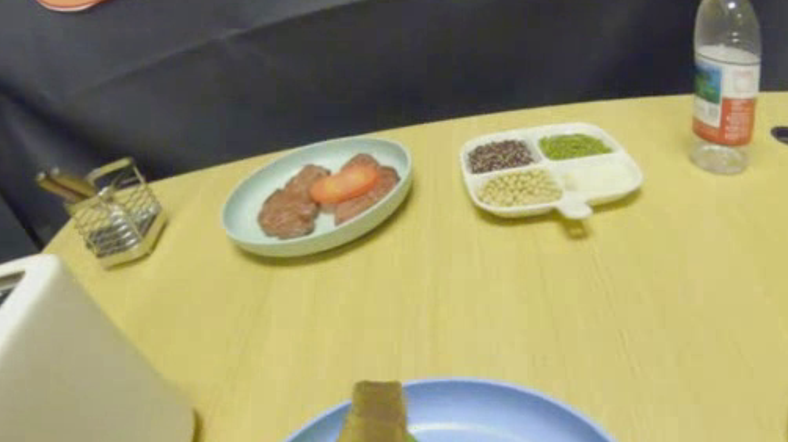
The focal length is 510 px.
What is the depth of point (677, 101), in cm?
55.3
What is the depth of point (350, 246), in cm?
44.1
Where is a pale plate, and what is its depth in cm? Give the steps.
Pixel: (324, 154)
Edge pixels: (225, 228), (410, 166)
Size in pixels = √((410 - 225)² + (228 - 166)²) = 195 px
Real size ≈ 20.3 cm
Depth = focal length × real size / size in pixels = 510 × 20.3 / 195 = 53.1 cm
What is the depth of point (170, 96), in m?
0.698
